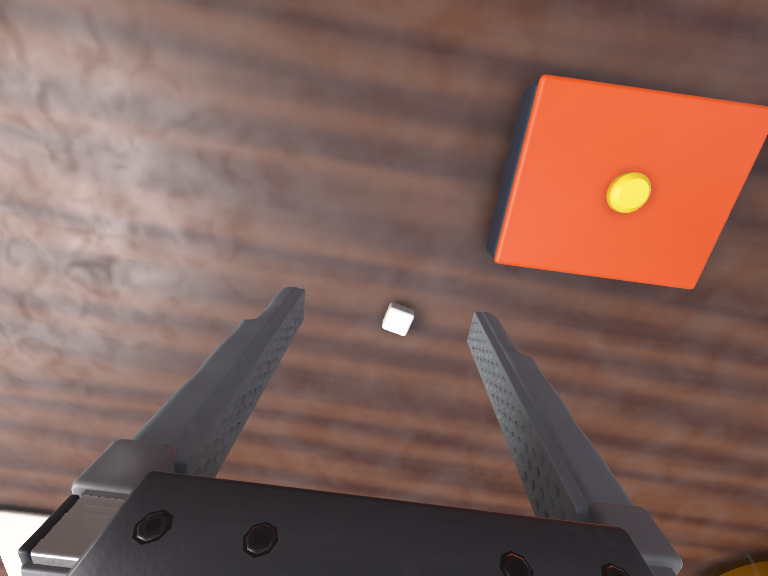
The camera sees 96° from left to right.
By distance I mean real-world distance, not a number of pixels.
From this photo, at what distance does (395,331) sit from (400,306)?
0.077ft

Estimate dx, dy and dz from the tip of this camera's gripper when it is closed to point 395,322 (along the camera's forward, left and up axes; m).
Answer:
(0.146, -0.009, -0.018)

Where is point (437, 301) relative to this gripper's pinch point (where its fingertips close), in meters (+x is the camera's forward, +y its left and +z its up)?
(0.154, -0.048, 0.001)

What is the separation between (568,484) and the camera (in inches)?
3.06

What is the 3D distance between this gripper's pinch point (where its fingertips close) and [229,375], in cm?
8.5

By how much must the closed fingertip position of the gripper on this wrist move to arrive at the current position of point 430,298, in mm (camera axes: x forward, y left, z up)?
(154, -42, 4)

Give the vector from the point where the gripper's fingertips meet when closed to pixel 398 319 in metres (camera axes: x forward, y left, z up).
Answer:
(0.144, -0.011, -0.015)

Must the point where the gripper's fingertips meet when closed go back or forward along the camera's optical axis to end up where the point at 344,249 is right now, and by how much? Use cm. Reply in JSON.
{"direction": "forward", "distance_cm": 14.0}

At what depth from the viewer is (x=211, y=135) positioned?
278 millimetres

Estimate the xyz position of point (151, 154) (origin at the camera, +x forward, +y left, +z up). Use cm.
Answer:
(28.4, 19.2, 11.0)

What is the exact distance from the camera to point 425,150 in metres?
0.277

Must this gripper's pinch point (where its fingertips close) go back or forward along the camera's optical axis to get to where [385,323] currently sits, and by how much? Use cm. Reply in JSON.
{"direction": "forward", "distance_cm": 14.7}

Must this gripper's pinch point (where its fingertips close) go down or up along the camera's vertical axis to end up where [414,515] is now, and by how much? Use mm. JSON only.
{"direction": "down", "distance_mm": 23}

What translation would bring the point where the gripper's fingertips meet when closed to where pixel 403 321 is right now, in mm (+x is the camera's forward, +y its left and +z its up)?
(145, -16, -17)

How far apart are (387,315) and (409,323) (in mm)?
21

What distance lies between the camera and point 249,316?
1.094 ft

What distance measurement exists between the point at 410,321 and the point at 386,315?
0.89 inches

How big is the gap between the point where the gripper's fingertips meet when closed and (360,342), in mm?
179

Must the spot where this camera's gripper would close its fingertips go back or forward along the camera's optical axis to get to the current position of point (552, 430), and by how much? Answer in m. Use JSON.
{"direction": "back", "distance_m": 0.075}

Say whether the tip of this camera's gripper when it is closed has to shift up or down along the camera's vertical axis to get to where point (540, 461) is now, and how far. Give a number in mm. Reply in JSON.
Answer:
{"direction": "down", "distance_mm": 31}
